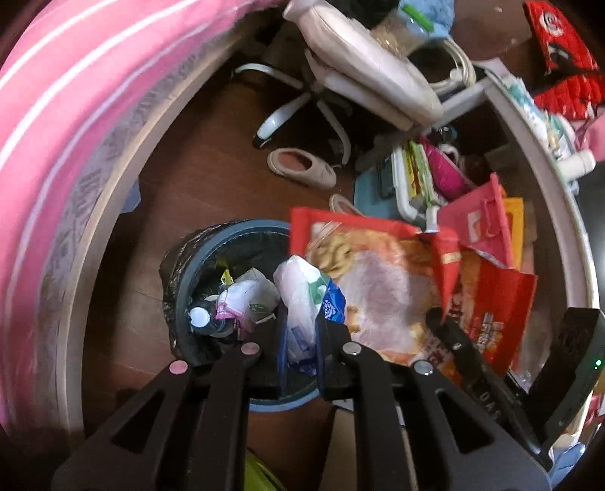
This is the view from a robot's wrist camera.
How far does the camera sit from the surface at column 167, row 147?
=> Seen from the camera, the surface at column 167, row 147 lies at a depth of 21.4 inches.
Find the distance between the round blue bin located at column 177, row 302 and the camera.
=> The range from the camera to the round blue bin located at column 177, row 302 is 9.0 inches.
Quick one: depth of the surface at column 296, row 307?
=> Measured from the camera, the surface at column 296, row 307 is 4.0 inches away.
